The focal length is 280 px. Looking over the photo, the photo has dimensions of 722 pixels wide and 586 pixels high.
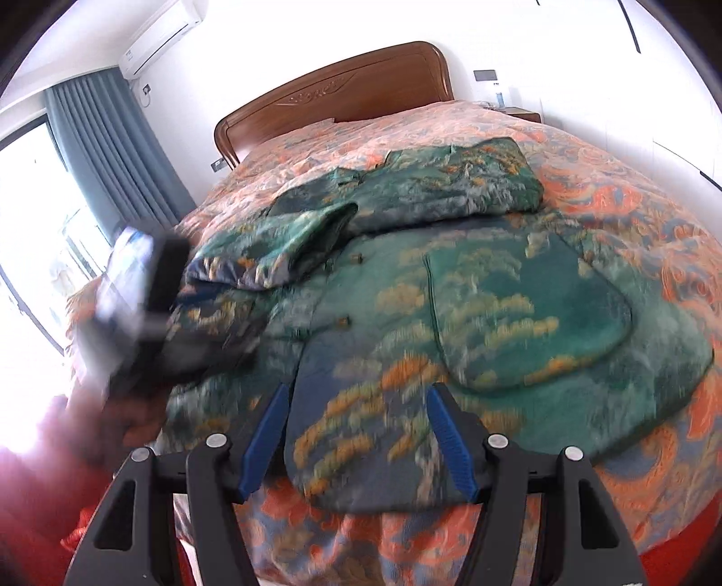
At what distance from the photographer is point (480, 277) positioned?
18.6 centimetres

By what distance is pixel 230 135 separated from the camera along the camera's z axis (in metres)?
1.699

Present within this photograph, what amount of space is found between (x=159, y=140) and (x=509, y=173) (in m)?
2.900

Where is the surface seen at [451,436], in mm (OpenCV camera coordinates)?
(31, 40, 80)

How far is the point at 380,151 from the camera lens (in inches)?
23.55

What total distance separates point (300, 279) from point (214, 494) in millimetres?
246

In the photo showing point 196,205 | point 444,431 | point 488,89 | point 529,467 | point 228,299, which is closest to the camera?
point 529,467

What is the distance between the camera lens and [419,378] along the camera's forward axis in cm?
15.3

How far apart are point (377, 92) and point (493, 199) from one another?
72.99 inches

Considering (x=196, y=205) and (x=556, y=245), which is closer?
(x=556, y=245)

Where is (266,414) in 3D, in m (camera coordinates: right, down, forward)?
(-0.030, 0.034, 0.087)

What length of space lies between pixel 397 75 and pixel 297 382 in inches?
82.57

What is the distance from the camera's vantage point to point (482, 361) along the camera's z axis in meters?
0.141

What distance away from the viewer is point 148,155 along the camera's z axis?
1.672 metres

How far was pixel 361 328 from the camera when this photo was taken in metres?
0.200

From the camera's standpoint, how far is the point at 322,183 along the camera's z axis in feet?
1.716

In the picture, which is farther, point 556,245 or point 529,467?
point 556,245
